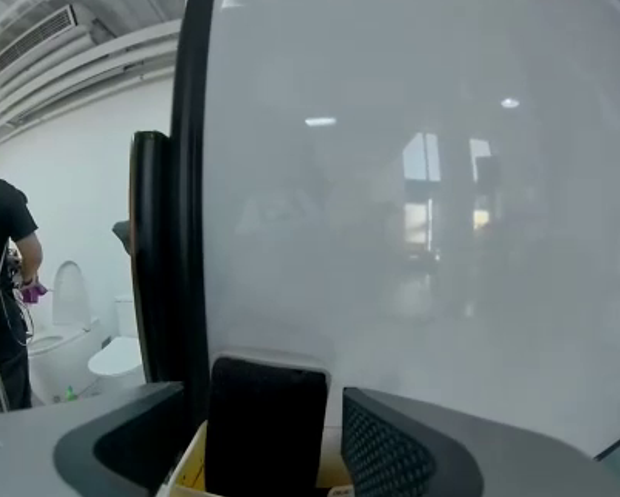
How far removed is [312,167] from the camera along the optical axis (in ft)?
0.375

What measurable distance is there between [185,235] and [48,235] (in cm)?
275.3

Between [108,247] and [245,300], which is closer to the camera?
[245,300]

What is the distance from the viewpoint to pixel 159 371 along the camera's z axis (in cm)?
10.3

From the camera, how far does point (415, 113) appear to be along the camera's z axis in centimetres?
11.5

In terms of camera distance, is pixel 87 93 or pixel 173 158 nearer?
pixel 173 158

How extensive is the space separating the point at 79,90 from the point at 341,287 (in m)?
2.978

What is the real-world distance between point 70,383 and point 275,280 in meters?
1.839

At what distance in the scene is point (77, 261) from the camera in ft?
4.683

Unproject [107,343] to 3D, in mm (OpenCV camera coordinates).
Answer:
(-1504, 702, 1235)

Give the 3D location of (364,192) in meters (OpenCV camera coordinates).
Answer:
(0.027, -0.028, 0.116)

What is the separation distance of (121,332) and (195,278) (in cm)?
169.0

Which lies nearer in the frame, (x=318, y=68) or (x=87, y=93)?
(x=318, y=68)

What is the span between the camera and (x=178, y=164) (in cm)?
11.0

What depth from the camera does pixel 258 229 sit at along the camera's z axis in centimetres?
11.5

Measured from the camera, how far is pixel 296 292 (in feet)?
0.380

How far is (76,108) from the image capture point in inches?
55.83

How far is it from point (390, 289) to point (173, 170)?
131 millimetres

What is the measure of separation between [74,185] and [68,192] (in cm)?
9.9

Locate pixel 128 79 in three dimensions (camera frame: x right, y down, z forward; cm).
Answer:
(-146.6, -155.3, 142.1)

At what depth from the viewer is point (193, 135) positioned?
0.367ft
